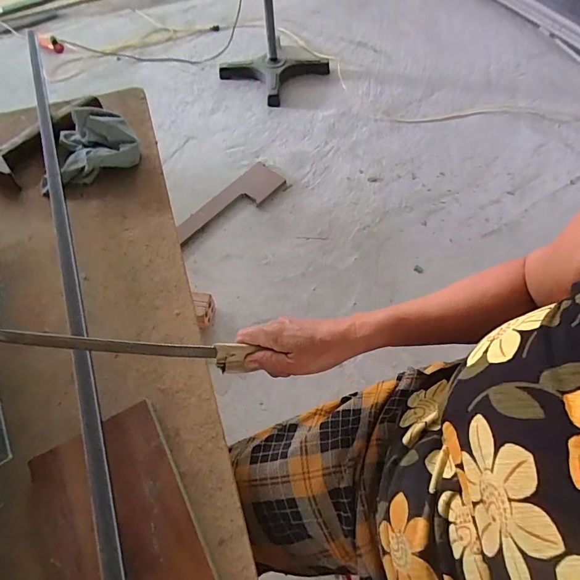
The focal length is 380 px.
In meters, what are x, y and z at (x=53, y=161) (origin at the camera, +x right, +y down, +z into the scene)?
(-0.352, -0.190, 0.569)

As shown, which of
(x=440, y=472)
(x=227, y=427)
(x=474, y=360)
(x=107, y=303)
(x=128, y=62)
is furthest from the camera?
(x=128, y=62)

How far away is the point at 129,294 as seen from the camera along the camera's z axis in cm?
51.4

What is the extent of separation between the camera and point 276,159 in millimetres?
1413

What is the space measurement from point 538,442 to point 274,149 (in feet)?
4.55

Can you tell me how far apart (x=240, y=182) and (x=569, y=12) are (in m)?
1.58

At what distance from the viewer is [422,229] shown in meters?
1.25

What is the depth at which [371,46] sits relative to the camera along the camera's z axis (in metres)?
1.80

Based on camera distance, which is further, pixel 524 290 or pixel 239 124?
pixel 239 124

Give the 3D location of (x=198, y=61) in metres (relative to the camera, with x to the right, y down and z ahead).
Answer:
(-0.390, -0.980, 1.642)

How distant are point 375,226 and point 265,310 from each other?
471 millimetres

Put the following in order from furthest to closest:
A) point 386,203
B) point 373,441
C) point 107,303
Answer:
point 386,203, point 107,303, point 373,441

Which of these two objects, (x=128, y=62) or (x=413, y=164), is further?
(x=128, y=62)

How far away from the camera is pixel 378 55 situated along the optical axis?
5.717 feet

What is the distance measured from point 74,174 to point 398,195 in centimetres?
102.1

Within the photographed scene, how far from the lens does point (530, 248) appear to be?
45.81 inches

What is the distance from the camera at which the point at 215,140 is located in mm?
1447

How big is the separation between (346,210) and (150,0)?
1.75 meters

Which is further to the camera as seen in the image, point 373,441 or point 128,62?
point 128,62

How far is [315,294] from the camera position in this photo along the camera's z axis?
114.6 centimetres

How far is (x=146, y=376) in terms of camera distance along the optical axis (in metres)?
0.46

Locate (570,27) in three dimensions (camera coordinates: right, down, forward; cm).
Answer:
(116.0, -108.6, 158.5)

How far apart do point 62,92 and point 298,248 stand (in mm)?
1211
